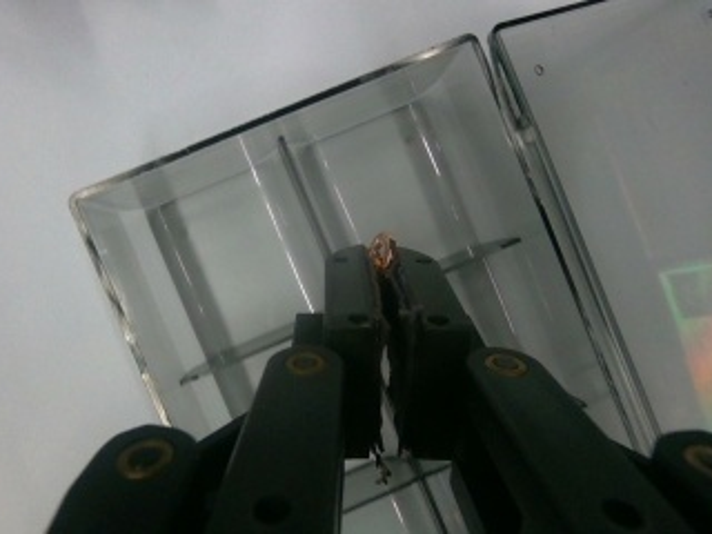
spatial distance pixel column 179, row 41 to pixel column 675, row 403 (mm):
231
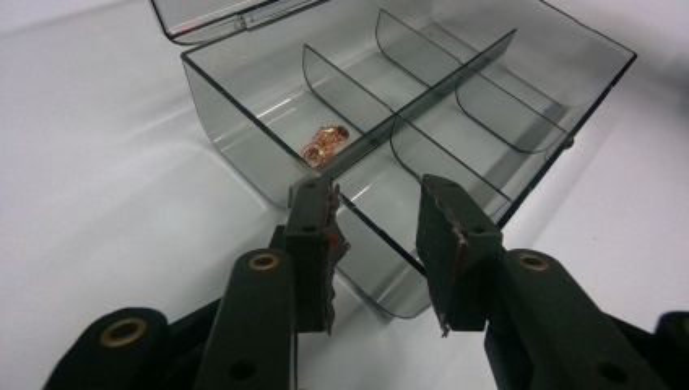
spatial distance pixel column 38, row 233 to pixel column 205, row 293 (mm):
66
